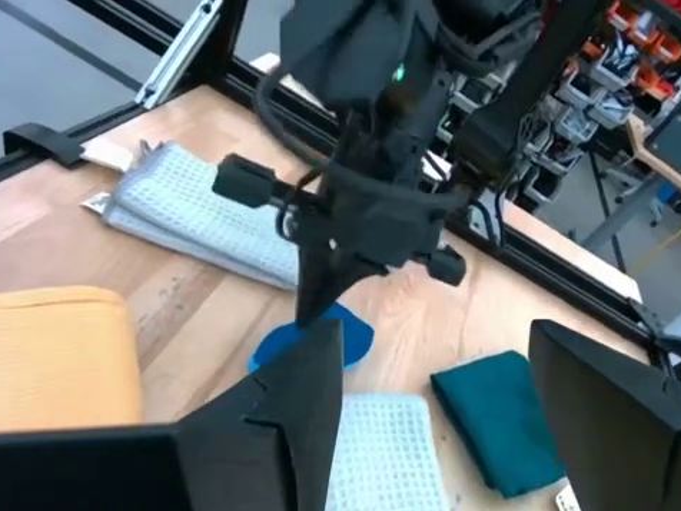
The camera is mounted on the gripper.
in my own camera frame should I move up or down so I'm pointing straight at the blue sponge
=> down
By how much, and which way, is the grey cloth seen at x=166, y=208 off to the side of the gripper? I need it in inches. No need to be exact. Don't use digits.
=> left eight inches
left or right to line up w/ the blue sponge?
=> left
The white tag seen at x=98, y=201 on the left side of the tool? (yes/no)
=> yes
